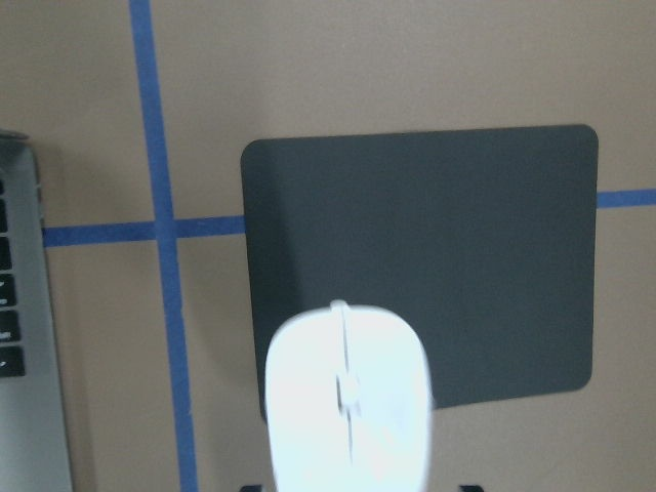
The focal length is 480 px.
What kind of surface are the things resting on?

A tan surface with blue lines

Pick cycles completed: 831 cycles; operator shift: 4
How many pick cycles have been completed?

831 cycles

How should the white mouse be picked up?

Grip it gently by its two sides, since its smooth shell could slip.

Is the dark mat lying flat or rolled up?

The mat is lying flat.

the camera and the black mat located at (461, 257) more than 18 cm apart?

Yes.

